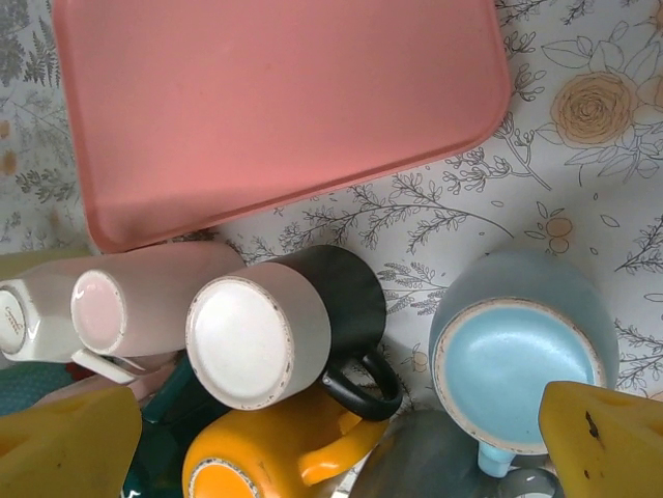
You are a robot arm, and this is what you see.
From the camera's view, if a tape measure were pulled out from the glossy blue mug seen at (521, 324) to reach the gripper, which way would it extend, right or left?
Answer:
left
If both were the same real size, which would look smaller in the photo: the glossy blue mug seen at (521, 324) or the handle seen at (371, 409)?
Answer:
the handle
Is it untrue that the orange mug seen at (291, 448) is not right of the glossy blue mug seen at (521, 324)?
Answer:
no
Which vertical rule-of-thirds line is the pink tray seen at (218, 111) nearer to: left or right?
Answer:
left
